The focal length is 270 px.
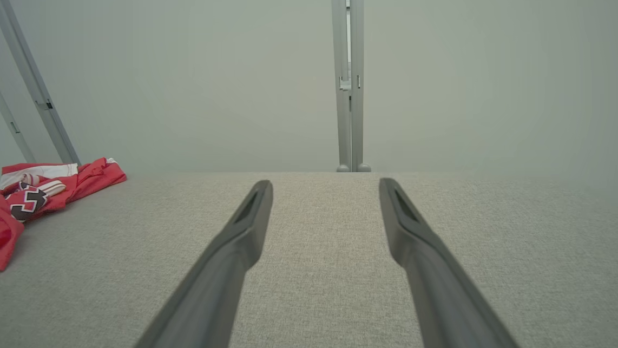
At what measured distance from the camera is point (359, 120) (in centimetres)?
76.8

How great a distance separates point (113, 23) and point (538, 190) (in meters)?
1.083

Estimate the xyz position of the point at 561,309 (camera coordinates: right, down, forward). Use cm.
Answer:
(21.9, 11.8, 21.7)

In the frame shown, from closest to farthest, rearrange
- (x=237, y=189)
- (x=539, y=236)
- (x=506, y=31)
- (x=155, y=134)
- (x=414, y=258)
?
(x=414, y=258) → (x=539, y=236) → (x=237, y=189) → (x=506, y=31) → (x=155, y=134)

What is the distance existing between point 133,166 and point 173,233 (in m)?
0.752

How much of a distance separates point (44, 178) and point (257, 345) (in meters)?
0.515

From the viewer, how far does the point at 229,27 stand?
702 millimetres

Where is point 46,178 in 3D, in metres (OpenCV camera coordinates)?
(-0.472, 0.009, 0.470)

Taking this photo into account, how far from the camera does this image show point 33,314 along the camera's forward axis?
0.263 meters

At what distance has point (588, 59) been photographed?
0.605m

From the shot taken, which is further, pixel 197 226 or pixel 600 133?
pixel 600 133

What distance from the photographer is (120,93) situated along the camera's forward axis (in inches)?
32.84

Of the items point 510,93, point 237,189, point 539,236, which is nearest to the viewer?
point 539,236

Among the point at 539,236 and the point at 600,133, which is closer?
the point at 539,236

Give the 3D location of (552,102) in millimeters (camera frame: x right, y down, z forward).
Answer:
(650, -190, 662)

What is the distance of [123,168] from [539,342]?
45.48 inches

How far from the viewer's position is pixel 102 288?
11.22 inches

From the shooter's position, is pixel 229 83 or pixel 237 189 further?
pixel 229 83

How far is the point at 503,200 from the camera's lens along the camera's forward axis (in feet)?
1.217

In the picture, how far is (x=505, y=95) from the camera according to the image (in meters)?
0.675

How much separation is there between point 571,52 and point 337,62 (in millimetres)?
585

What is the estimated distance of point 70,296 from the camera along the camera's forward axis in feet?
0.914

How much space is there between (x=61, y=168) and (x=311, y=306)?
569 mm
